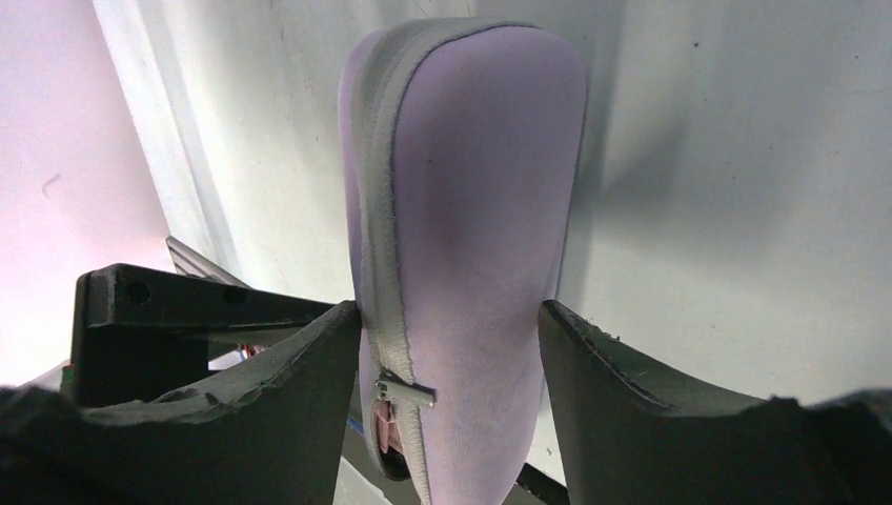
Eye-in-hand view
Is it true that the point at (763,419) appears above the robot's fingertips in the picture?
No.

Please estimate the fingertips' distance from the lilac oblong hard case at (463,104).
73 mm.

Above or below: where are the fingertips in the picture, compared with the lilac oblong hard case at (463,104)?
Below.

